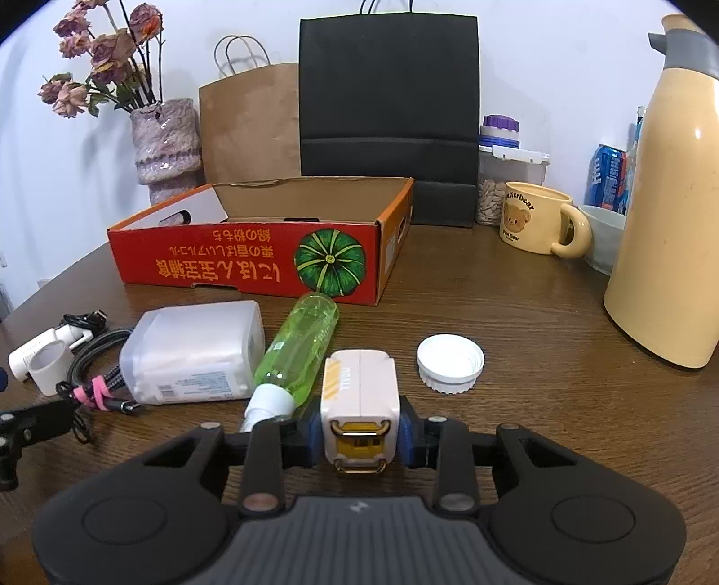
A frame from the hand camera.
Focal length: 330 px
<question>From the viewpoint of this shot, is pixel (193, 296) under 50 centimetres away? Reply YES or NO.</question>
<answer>YES</answer>
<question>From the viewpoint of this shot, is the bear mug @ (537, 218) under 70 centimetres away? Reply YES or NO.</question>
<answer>YES</answer>
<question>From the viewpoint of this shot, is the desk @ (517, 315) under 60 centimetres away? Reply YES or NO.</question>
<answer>YES</answer>
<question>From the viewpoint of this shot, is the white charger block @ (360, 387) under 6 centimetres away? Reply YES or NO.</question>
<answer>NO</answer>
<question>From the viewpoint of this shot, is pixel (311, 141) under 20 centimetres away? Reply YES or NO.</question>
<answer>NO</answer>
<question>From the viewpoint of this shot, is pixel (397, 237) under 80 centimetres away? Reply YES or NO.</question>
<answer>YES</answer>
